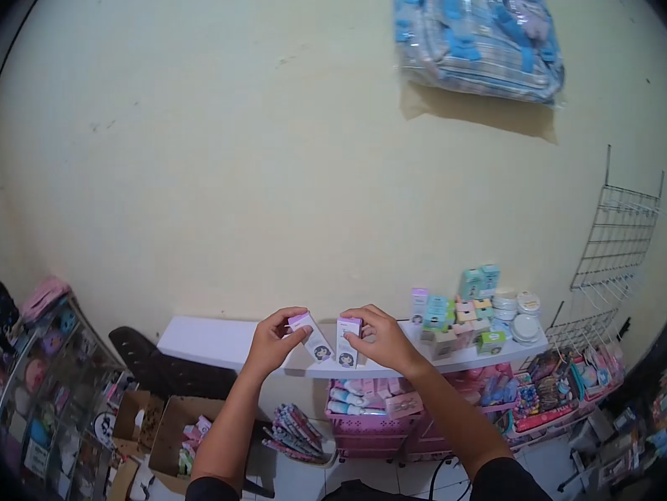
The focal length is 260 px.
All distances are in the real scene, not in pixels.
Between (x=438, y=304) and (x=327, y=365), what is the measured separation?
30.8 cm

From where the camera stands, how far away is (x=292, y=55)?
14.33 inches

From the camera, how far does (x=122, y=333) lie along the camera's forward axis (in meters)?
0.90

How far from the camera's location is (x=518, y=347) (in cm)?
50.1

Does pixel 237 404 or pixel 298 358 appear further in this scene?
pixel 298 358

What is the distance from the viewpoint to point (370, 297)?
661mm

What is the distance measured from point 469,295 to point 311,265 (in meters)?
0.41

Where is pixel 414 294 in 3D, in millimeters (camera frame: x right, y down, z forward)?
(195, 105, 593)

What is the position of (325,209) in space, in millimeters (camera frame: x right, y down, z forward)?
(-18, -94, 590)

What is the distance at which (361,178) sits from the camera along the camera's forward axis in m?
0.54

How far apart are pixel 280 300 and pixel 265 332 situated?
27.8 centimetres

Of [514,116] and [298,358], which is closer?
[514,116]

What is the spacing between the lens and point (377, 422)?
85.8 cm

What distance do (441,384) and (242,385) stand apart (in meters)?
0.33

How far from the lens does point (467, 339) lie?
1.756ft

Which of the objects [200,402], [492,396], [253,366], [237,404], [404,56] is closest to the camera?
[404,56]

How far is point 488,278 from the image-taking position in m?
0.54

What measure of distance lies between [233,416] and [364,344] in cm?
25.4

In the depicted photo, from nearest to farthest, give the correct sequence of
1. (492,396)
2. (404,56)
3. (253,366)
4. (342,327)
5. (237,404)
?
1. (404,56)
2. (237,404)
3. (253,366)
4. (342,327)
5. (492,396)

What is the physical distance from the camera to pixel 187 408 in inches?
33.92

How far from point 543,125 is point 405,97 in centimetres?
32.2

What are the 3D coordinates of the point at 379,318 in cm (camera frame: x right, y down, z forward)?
(7.5, 11.2, 40.9)

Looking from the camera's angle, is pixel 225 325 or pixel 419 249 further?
pixel 225 325
